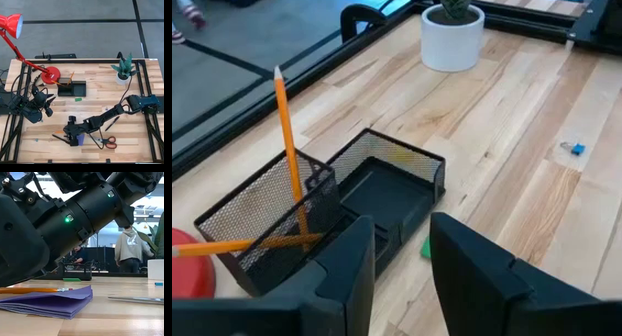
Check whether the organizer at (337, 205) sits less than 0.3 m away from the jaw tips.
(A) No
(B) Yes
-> B
